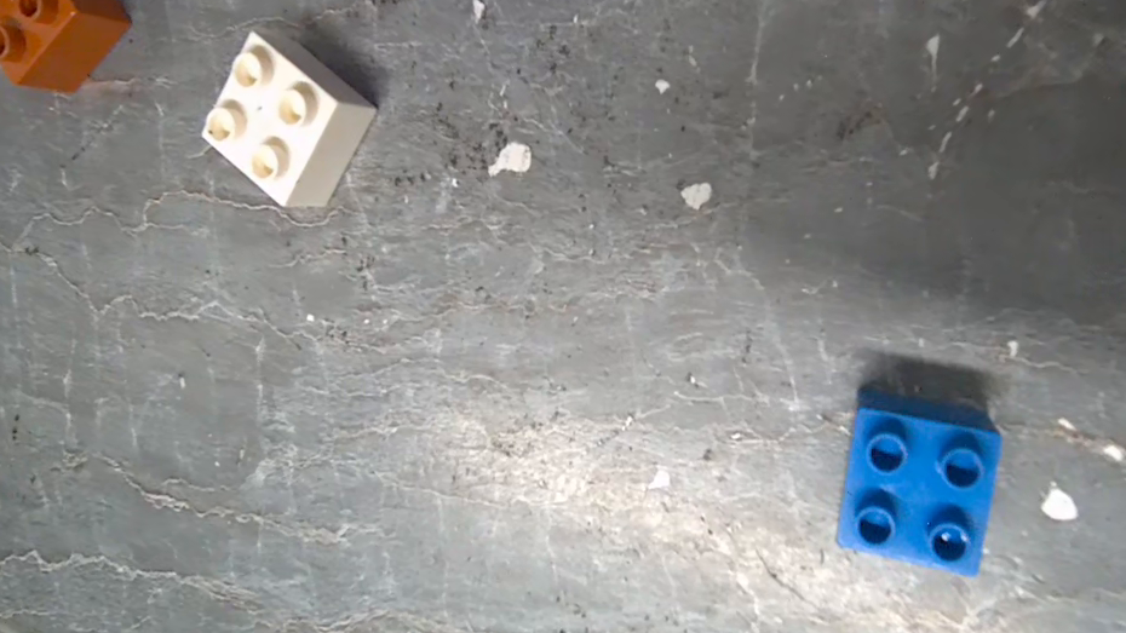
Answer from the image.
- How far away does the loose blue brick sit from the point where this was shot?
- The loose blue brick sits about 0.183 m away.
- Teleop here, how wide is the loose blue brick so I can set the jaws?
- Maybe 0.031 m.
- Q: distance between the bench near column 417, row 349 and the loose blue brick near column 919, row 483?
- They're about 0.139 m apart.
